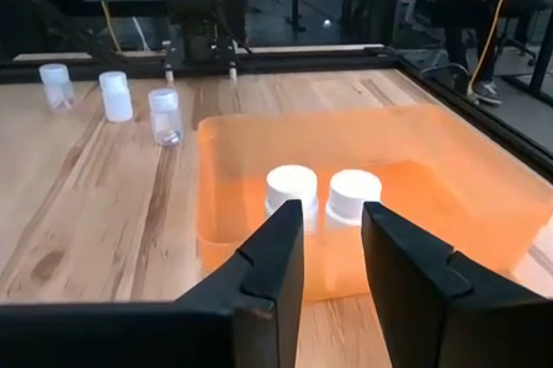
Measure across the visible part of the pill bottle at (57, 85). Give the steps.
True span: about 6.6 cm
Opposite edges: (52, 64), (64, 111)
Span in the image = sqrt((64 - 52)^2 + (111 - 64)^2) = 49 px
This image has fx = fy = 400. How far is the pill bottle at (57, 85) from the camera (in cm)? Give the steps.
Distance from the camera = focal length * true span / span in the image = 400 * 6.6 / 49 = 53.9 cm
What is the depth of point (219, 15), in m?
0.663
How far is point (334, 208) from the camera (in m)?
0.277
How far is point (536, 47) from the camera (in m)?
3.525
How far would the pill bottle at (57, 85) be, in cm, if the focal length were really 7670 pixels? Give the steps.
Distance from the camera = focal length * true span / span in the image = 7670 * 6.6 / 49 = 1033.1 cm
